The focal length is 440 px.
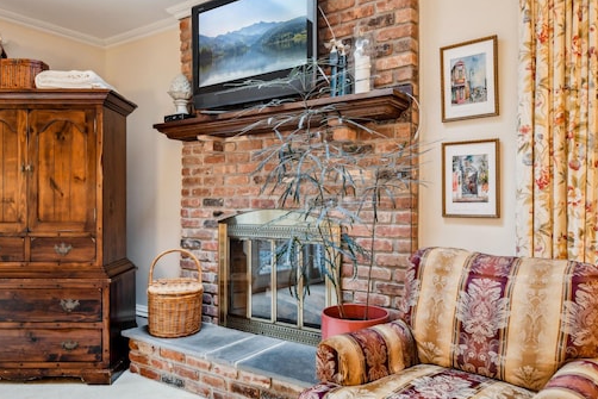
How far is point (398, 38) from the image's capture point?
2359mm

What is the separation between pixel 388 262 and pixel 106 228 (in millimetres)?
1798

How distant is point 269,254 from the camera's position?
2894mm

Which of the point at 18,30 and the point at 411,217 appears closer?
the point at 411,217

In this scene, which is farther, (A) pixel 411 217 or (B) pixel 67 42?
(B) pixel 67 42

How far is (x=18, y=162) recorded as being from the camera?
2.77 metres

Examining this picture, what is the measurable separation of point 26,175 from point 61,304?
2.74 feet

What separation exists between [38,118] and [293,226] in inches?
68.8

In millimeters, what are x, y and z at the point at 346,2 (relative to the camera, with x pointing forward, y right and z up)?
(2532, 268, 1120)

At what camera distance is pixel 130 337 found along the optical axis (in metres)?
2.81

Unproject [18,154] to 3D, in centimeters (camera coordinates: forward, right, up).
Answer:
(277, -177, 29)

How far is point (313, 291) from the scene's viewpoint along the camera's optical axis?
270 cm

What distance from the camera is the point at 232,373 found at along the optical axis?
7.75ft

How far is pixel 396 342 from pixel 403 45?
1.50 meters

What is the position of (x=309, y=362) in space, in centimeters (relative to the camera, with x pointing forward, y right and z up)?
(233, 5, -85)

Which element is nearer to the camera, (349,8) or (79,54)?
(349,8)

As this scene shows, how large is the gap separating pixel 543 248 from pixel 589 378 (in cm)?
68

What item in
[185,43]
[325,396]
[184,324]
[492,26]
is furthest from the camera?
[185,43]

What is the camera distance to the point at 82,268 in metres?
2.78

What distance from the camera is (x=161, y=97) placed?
3.58m

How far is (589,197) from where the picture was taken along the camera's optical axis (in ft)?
6.10

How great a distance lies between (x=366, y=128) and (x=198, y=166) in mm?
1354

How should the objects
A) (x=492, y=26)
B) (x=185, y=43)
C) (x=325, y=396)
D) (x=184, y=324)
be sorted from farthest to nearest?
(x=185, y=43), (x=184, y=324), (x=492, y=26), (x=325, y=396)
